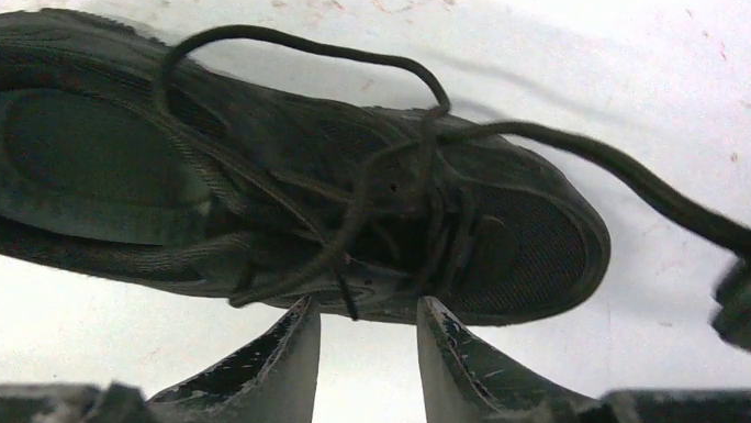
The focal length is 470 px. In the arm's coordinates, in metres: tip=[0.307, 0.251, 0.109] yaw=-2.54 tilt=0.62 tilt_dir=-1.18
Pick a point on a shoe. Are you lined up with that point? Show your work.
Shoe: pixel (30, 177)
Spot straight below the gripper: (359, 288)
Error right in the picture ~ -0.102 m
Error up in the picture ~ 0.041 m
Picture right, in the arm's axes = (cos(yaw), sin(yaw)) = (cos(-2.54), sin(-2.54)) = (-0.824, -0.566)
Picture up, in the arm's axes = (-sin(yaw), cos(yaw)) = (0.566, -0.824)
Move = error right * picture right + error up * picture up = -0.102 * (-0.824, -0.566) + 0.041 * (0.566, -0.824) = (0.107, 0.024) m
Target = tip + move = (0.307, 0.251) + (0.107, 0.024) = (0.414, 0.275) m
Length of the move = sqrt(0.107**2 + 0.024**2) = 0.110 m
Lined up (within 0.02 m)? 0.110 >= 0.02, so no
